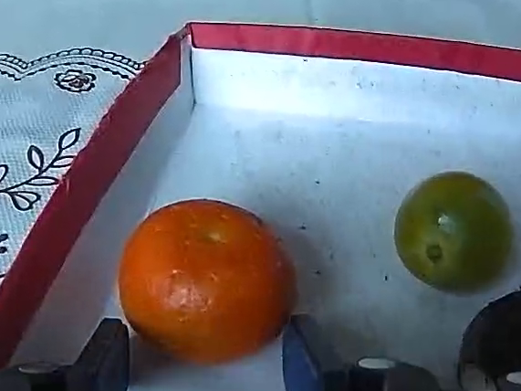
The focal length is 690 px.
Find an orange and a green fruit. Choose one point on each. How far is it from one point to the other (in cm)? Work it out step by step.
Orange: at (203, 270), depth: about 15.4 cm
Green fruit: at (452, 225), depth: about 17.0 cm
Difference in the image plane: about 6.5 cm
Depth difference = 17.0 - 15.4 = 1.6 cm
Straight-line distance = sqrt(difference in the image plane^2 + depth difference^2) = sqrt(6.5^2 + 1.6^2) = 6.7 cm
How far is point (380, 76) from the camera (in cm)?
23.8
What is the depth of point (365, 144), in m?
0.236
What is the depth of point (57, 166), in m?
0.240
